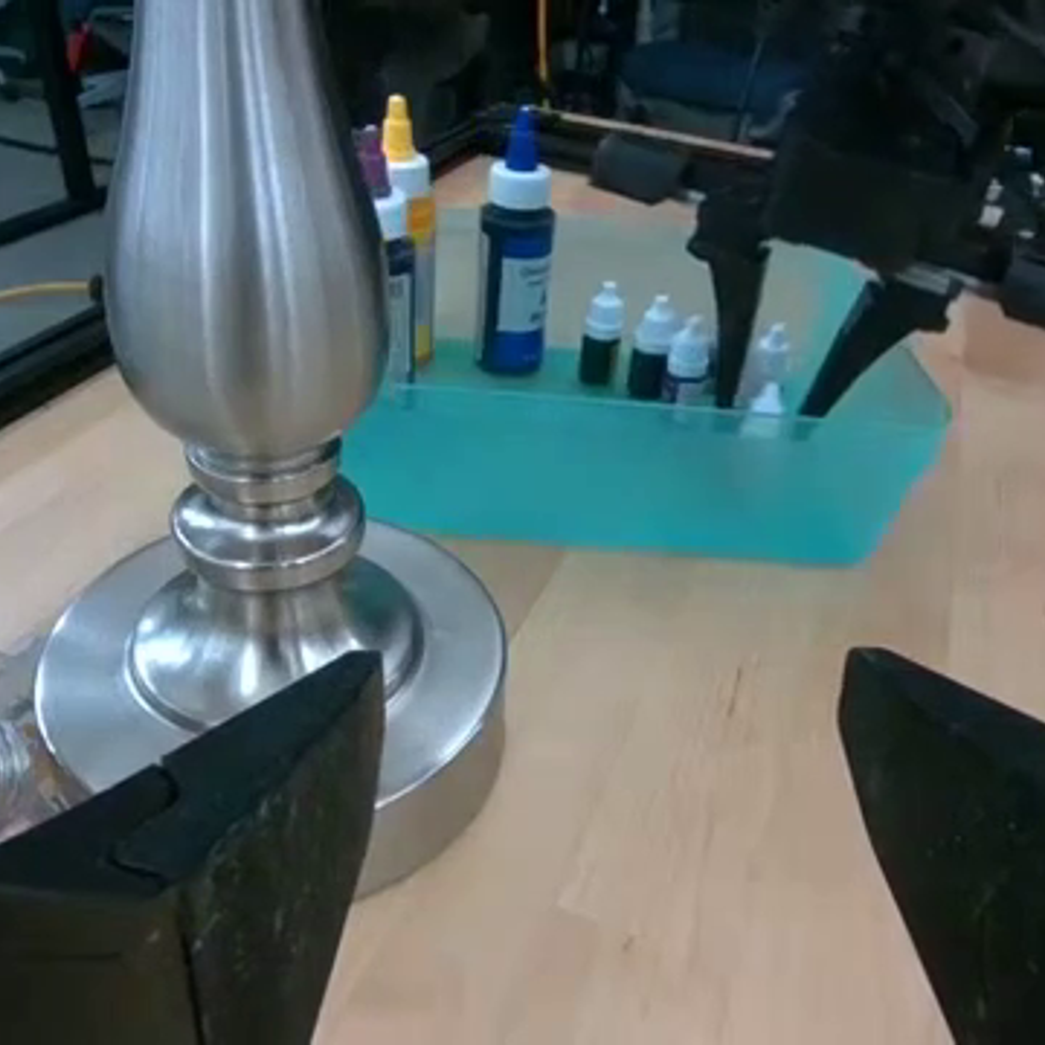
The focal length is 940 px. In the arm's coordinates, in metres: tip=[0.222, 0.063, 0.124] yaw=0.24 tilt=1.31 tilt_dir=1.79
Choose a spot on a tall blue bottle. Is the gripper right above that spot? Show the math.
Tall blue bottle: pixel (518, 213)
Spot straight below the gripper: below the picture
Offset right in the picture ≈ -0.015 m
Offset up in the picture ≈ 0.346 m
Picture right, in the arm's axes = (cos(yaw), sin(yaw)) = (cos(0.24), sin(0.24)) = (0.971, 0.238)
Picture up, in the arm's axes = (-sin(yaw), cos(yaw)) = (-0.238, 0.971)
Move = offset right * picture right + offset up * picture up = -0.015 * (0.971, 0.238) + 0.346 * (-0.238, 0.971) = (-0.097, 0.332) m
Goal = tip + move = (0.222, 0.063) + (-0.097, 0.332) = (0.125, 0.395) m
Length of the move = sqrt((-0.097)^2 + 0.332^2) = 0.346 m
Lined up (within 0.02 m)? 0.346 >= 0.02, so no
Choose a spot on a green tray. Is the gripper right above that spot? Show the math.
Green tray: pixel (518, 460)
Spot straight below the gripper: below the picture
Offset right in the picture ≈ -0.008 m
Offset up in the picture ≈ 0.210 m
Picture right, in the arm's axes = (cos(yaw), sin(yaw)) = (cos(0.24), sin(0.24)) = (0.971, 0.238)
Picture up, in the arm's axes = (-sin(yaw), cos(yaw)) = (-0.238, 0.971)
Move = offset right * picture right + offset up * picture up = -0.008 * (0.971, 0.238) + 0.210 * (-0.238, 0.971) = (-0.058, 0.202) m
Goal = tip + move = (0.222, 0.063) + (-0.058, 0.202) = (0.164, 0.265) m
Length of the move = sqrt((-0.058)^2 + 0.202^2) = 0.210 m
Lined up (within 0.02 m)? 0.210 >= 0.02, so no
